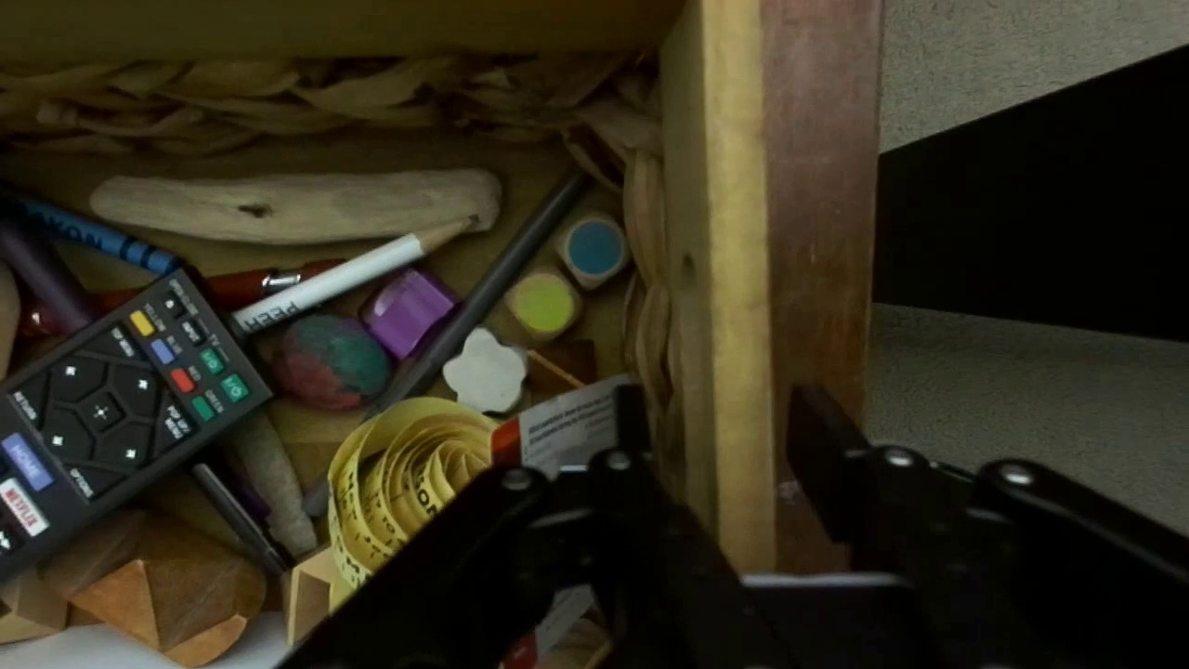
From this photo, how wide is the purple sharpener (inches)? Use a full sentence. A grasp on the purple sharpener requires a jaw opening of about 1.1 inches.
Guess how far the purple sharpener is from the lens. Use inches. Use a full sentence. Along the camera's viewing axis, the purple sharpener is 8.5 inches out.
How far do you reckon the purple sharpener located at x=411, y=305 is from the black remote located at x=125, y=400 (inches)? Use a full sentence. The Euclidean distance from the purple sharpener located at x=411, y=305 to the black remote located at x=125, y=400 measures 3.3 inches.
